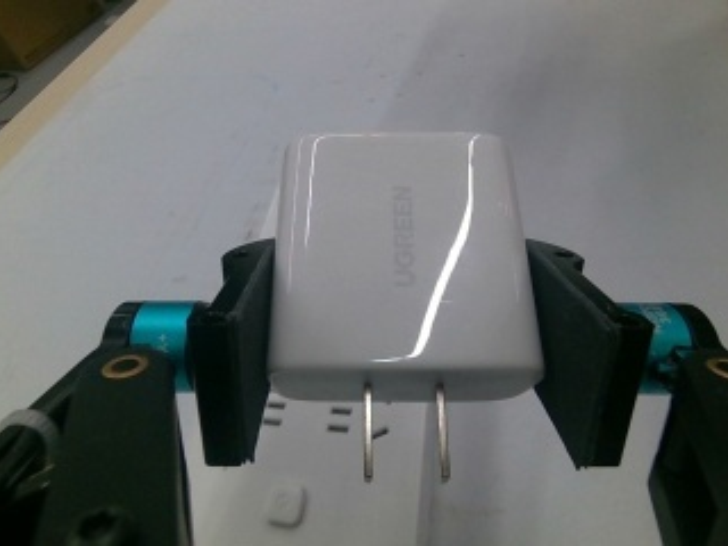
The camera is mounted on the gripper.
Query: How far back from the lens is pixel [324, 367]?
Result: 3.4 in.
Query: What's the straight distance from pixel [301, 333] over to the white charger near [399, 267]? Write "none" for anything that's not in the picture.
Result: 0.9 in.
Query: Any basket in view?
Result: No.
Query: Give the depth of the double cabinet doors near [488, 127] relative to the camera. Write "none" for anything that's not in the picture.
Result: none
